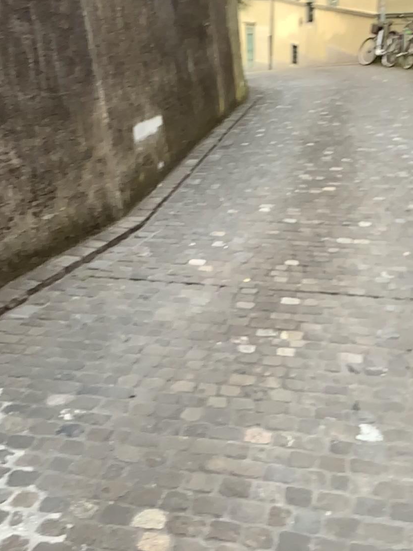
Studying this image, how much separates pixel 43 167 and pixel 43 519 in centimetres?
261

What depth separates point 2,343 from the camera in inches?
139

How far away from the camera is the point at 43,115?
14.8 ft

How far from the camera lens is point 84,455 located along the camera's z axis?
2634mm

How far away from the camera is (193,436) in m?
2.75

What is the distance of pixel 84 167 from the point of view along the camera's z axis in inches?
195

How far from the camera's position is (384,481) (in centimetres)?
250

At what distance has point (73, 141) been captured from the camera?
483 centimetres

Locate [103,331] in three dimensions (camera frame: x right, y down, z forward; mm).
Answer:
(-468, 257, 3629)

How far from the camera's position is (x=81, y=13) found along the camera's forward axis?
493cm

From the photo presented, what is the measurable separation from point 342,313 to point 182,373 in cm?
97

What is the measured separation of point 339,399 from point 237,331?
72 cm

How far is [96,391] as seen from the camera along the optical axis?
10.1ft

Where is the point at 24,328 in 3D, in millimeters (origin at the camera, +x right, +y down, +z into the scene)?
(-837, 243, 3673)

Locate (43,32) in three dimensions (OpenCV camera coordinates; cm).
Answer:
(-91, -136, 450)
